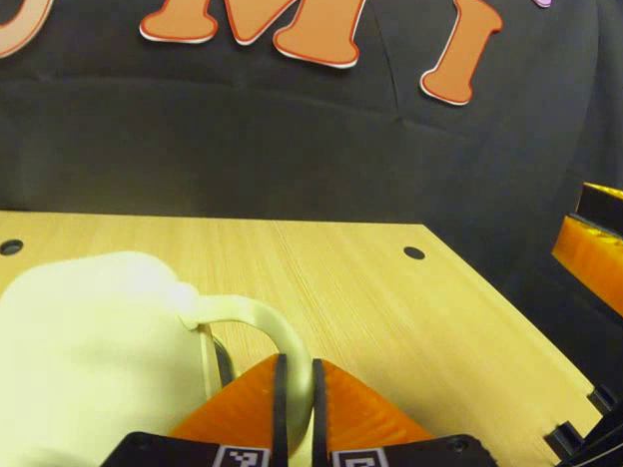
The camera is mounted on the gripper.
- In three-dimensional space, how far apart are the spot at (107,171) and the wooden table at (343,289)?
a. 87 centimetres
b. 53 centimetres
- b
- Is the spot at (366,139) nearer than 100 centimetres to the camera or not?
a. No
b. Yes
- b
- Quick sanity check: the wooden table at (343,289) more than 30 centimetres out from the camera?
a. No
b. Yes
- b
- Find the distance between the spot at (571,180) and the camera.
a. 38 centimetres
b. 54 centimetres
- b
